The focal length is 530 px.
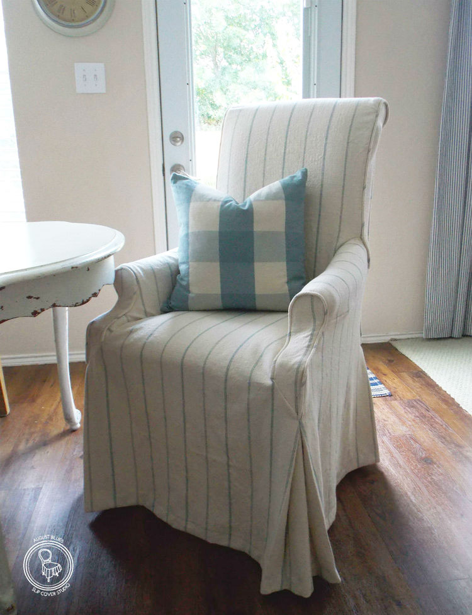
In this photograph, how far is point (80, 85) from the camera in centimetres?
203

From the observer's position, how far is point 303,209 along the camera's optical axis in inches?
54.6

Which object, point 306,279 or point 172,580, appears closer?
point 172,580

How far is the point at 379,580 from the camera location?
44.4 inches

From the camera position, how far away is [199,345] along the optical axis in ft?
3.79

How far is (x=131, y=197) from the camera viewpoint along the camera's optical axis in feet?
7.11

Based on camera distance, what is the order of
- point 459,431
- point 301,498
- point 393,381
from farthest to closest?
point 393,381 > point 459,431 > point 301,498

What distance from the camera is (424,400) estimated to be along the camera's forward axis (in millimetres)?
1893

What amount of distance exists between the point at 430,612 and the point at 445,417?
2.72ft

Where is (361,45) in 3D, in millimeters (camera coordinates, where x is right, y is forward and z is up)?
(497, 2104, 1040)

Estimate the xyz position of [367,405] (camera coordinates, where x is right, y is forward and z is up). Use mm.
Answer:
(357, 1439, -264)

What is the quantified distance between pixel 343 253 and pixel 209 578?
2.71ft

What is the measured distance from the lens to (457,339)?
95.1 inches

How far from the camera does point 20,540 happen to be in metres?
1.27

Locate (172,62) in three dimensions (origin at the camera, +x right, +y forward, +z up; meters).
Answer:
(-0.24, 2.04, 0.94)

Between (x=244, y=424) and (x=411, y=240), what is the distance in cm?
159

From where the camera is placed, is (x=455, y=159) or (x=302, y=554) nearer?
(x=302, y=554)

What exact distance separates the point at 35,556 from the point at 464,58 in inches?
88.4

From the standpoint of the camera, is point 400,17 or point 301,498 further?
point 400,17

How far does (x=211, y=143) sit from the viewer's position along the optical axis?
2.16 m

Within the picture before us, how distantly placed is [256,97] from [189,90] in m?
0.27

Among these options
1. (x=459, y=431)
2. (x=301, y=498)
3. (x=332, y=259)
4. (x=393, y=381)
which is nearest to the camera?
(x=301, y=498)

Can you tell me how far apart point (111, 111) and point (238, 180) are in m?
0.79
